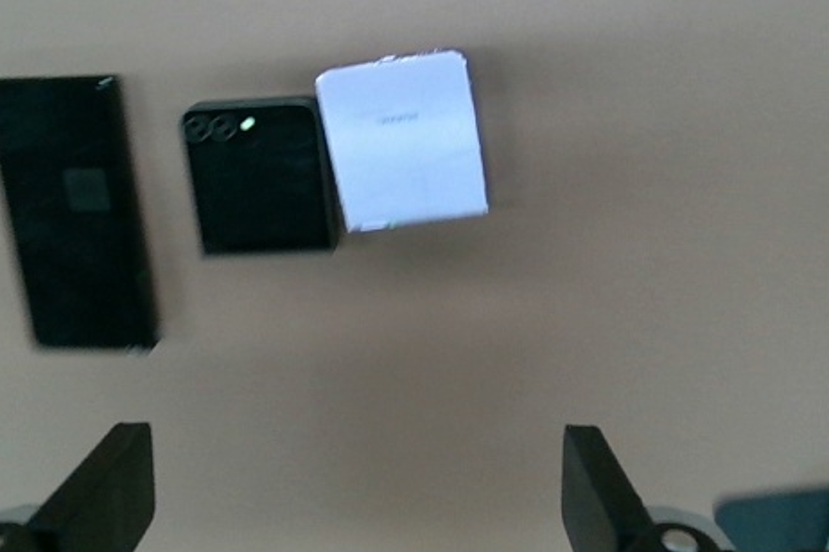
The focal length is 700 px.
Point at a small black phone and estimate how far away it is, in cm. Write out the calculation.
Pixel: (259, 162)
Edges: (255, 101), (264, 251)
Apparent span = sqrt((264 - 255)^2 + (251 - 101)^2) = 150 px
Real span ≈ 8.0 cm
Depth = focal length * real span / apparent span = 700 * 8.0 / 150 = 37.3 cm
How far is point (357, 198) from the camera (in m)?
0.36
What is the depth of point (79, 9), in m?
0.35
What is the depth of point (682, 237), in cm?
36.9
